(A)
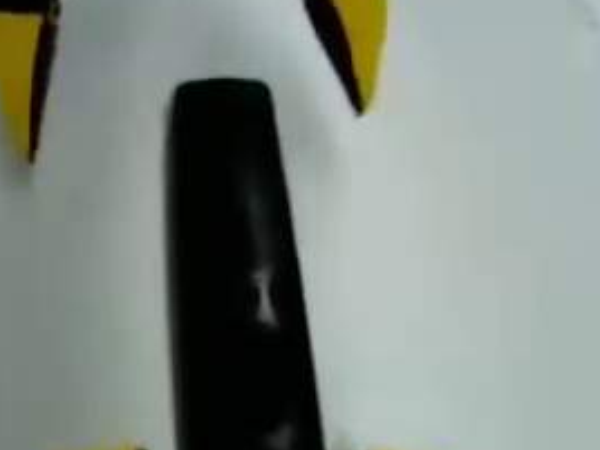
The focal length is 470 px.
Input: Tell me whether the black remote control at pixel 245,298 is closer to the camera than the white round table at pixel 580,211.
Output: yes
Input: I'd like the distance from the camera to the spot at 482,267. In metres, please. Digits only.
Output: 0.166
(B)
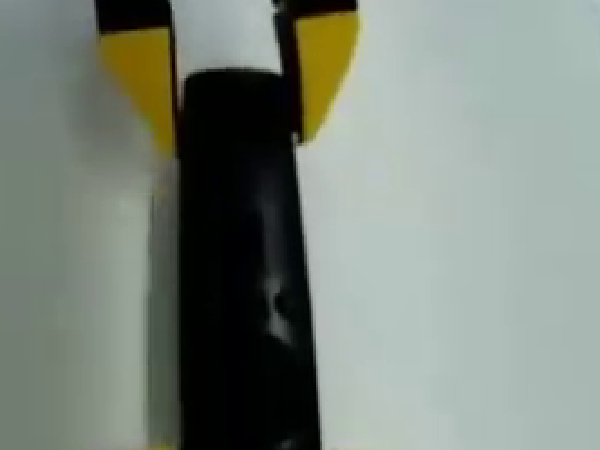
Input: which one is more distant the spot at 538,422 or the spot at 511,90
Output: spot at 511,90
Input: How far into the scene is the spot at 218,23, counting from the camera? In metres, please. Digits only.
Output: 0.209
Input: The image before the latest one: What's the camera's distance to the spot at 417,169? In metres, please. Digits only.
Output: 0.181
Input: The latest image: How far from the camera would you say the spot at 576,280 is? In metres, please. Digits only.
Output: 0.193
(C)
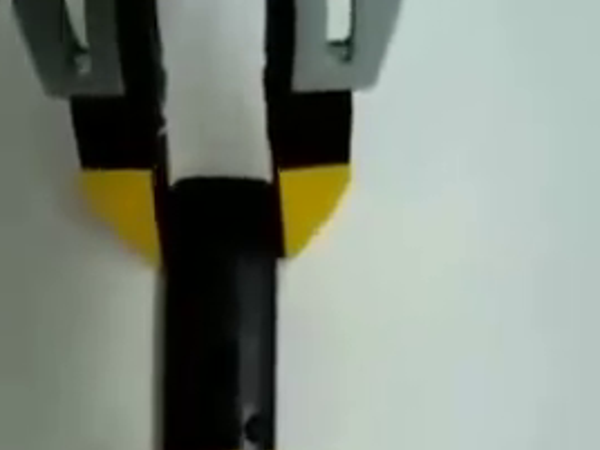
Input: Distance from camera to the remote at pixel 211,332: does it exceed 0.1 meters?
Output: yes
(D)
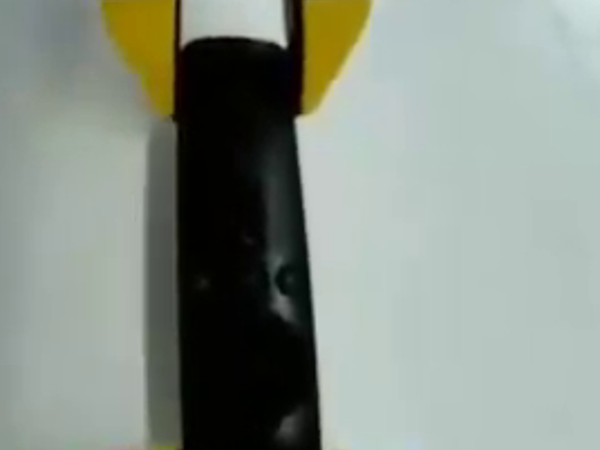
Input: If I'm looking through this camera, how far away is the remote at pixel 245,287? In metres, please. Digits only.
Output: 0.115
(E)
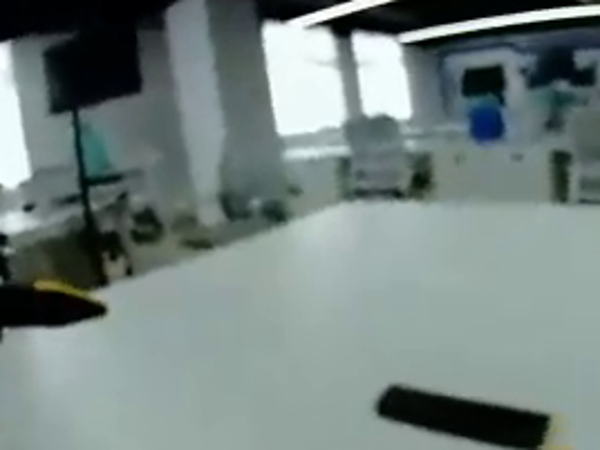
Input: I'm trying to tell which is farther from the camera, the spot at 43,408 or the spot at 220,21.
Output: spot at 220,21
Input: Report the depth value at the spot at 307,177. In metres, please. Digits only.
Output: 3.719
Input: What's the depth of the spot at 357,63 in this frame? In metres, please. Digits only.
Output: 4.968
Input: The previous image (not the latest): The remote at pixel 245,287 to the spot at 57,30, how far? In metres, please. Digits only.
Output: 0.126
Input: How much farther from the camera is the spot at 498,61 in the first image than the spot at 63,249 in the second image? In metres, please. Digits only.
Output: 0.072
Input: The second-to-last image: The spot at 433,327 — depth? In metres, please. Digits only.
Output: 0.173
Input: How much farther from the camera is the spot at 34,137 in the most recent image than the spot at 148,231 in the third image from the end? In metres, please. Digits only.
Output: 3.381
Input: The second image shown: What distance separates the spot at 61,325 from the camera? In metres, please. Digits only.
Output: 0.142
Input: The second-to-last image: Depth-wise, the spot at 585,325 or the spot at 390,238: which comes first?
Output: spot at 390,238
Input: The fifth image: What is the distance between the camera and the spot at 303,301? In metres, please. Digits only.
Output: 0.675
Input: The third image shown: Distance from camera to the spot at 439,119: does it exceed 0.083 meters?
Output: yes
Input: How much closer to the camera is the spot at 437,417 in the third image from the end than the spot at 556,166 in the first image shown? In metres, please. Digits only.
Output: 0.033
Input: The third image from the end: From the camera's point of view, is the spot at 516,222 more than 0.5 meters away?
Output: no
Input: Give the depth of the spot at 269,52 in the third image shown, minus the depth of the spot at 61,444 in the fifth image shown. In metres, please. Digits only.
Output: -0.251
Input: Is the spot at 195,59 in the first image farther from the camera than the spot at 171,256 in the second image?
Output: yes
